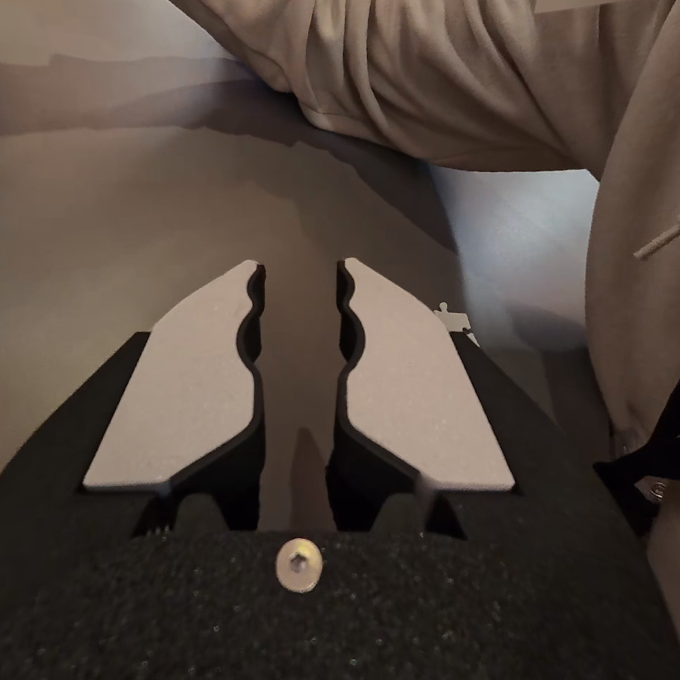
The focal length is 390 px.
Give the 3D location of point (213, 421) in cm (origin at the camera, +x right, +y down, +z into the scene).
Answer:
(-2.4, 1.4, 7.2)

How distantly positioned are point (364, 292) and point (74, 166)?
21.0 centimetres

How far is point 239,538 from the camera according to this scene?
2.13 inches

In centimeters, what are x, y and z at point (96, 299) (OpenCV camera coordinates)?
(-12.0, -2.1, 17.8)

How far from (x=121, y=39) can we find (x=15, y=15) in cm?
7.1

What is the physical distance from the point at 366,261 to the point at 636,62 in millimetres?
181

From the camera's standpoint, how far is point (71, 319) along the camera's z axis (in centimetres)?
17.0

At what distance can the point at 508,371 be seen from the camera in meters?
0.275

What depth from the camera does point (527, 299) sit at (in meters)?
0.323

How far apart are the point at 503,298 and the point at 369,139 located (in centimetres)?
18.0

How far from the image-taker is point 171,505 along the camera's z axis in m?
0.064

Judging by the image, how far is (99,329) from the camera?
173mm

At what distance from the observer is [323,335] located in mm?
225

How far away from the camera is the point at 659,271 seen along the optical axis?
218 millimetres

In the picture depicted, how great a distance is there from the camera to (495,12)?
8.66 inches

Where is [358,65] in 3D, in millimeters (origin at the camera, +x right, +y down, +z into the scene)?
(12, -202, 264)
